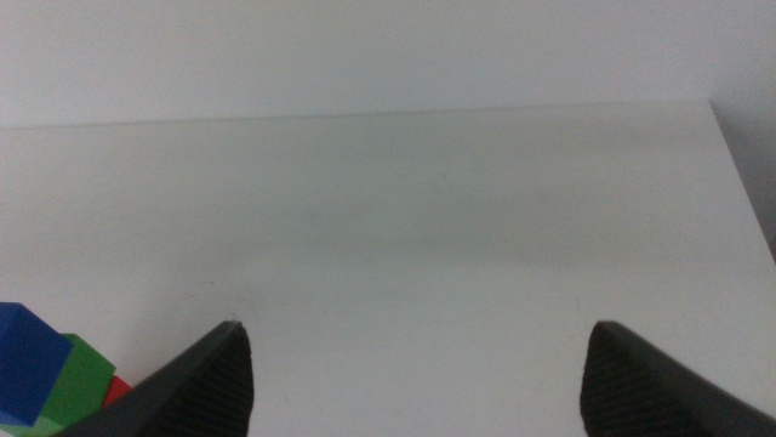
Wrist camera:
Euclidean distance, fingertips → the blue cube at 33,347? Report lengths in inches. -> ~10.9 inches
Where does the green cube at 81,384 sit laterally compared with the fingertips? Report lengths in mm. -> left 194 millimetres
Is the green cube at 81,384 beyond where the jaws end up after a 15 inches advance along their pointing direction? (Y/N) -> N
